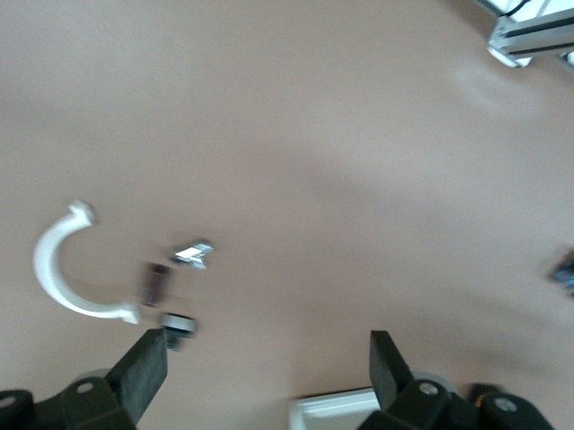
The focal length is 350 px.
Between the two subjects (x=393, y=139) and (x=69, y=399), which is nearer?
(x=69, y=399)

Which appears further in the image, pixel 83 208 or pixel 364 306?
pixel 364 306

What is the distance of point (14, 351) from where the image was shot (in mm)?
540

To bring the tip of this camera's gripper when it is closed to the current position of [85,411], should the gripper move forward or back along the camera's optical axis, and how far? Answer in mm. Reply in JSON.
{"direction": "back", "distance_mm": 68}

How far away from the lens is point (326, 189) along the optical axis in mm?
552

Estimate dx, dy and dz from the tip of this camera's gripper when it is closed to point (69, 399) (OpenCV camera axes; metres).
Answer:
(-0.055, -0.009, -0.062)

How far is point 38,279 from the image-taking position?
20.14 inches

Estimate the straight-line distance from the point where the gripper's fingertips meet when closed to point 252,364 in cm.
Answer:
51.6

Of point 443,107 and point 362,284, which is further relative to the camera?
point 362,284

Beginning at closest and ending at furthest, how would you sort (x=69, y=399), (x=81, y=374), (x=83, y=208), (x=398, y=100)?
(x=69, y=399)
(x=83, y=208)
(x=398, y=100)
(x=81, y=374)

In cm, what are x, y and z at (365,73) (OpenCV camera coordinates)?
(11.0, -21.3, 50.5)

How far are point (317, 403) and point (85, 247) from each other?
0.503 metres

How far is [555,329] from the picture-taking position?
758mm

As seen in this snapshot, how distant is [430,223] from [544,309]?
0.370m

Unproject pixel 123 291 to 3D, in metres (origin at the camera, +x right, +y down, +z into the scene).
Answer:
(-0.261, 0.114, 0.543)

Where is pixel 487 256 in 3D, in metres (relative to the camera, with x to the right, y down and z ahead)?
(0.376, 0.072, 0.657)

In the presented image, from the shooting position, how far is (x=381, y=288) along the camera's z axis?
2.081 ft

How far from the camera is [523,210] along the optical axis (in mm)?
638

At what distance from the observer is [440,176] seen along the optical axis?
0.583 meters

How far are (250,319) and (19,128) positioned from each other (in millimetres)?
435

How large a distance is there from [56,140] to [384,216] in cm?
49.7

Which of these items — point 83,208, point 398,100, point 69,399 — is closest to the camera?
point 69,399

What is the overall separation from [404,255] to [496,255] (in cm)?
19.5

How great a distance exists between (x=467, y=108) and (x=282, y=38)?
315mm

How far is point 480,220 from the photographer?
62.7cm

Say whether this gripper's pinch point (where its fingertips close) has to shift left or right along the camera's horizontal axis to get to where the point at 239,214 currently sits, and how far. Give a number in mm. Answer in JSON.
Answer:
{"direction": "left", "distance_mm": 68}

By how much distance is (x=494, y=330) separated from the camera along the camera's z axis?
2.376ft
